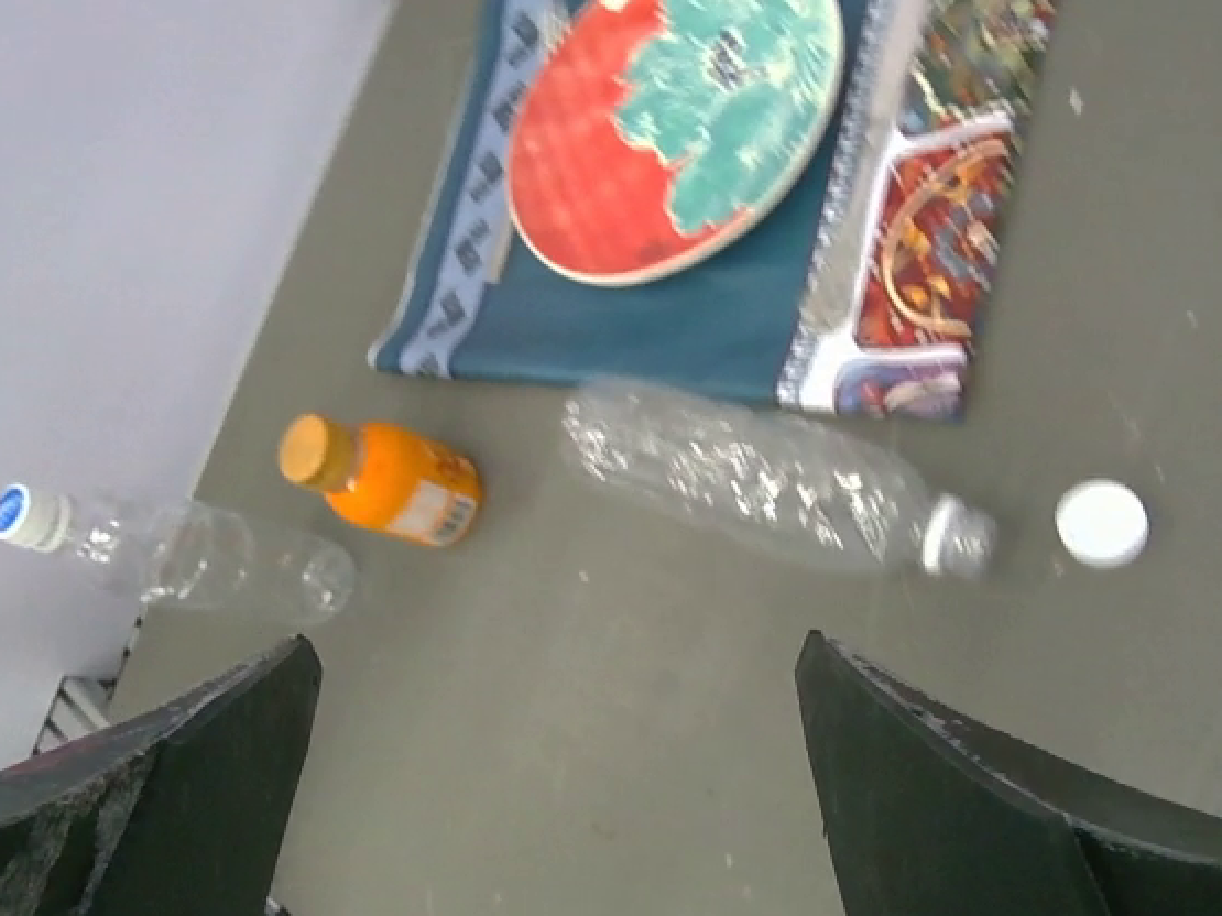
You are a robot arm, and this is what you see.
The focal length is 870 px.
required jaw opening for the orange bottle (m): 0.061
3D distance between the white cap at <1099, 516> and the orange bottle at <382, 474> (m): 0.351
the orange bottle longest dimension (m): 0.124
